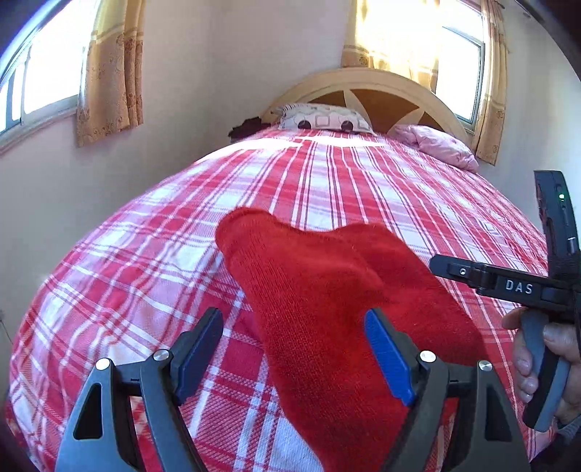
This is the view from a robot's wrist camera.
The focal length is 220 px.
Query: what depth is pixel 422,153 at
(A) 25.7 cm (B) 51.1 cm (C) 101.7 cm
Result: C
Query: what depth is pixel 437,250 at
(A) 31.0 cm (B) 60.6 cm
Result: A
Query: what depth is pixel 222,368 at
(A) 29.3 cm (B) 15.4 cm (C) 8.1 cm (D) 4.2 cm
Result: B
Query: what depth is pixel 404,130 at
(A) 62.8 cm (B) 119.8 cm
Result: B
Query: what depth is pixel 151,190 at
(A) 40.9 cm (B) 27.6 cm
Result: A
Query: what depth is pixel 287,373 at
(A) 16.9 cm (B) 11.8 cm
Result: B
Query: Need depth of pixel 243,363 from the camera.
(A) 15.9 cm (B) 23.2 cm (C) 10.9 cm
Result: A
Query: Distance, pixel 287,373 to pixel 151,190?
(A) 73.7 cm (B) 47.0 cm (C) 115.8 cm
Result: B
